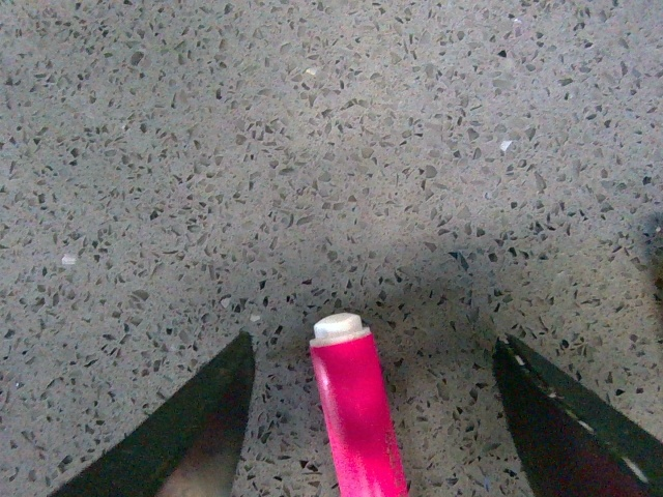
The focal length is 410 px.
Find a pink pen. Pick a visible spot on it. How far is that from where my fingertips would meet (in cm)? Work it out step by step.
Where the fingertips would meet: pixel (364, 346), depth ≈ 10.0 cm
Pink pen: pixel (344, 352), depth ≈ 9.2 cm
Forward = object depth − fingertip depth = 9.2 − 10.0 = -0.8 cm
Right of the fingertips ≈ -0.5 cm
Down from the fingertips ≈ 0.0 cm
Straight-line distance = √(forward² + right² + down²) = √((-0.8)² + (-0.5)² + 0.0²) = 0.9 cm
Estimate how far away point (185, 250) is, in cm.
11.1
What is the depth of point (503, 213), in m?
0.10
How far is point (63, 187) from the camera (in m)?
0.12
